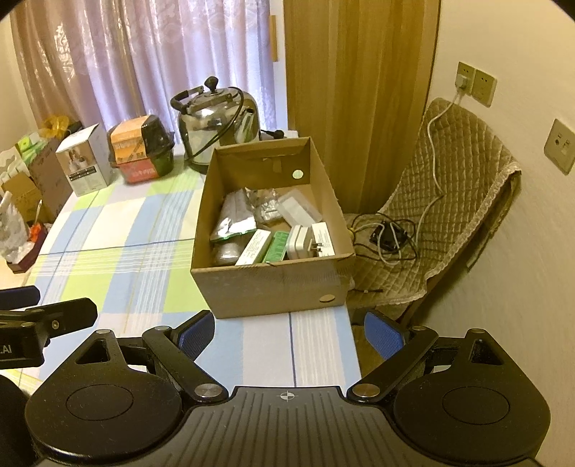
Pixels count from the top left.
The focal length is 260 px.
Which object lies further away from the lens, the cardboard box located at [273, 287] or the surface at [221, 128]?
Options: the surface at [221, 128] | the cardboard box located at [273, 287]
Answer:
the surface at [221, 128]
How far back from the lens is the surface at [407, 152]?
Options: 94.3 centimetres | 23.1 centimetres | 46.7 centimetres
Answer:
94.3 centimetres
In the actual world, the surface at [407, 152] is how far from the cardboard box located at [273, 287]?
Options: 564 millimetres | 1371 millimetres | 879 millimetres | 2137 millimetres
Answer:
879 millimetres
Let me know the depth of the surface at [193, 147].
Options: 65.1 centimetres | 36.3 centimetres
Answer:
65.1 centimetres
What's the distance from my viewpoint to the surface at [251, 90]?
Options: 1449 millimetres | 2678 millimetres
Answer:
1449 millimetres
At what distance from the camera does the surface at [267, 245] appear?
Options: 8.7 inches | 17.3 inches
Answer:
17.3 inches
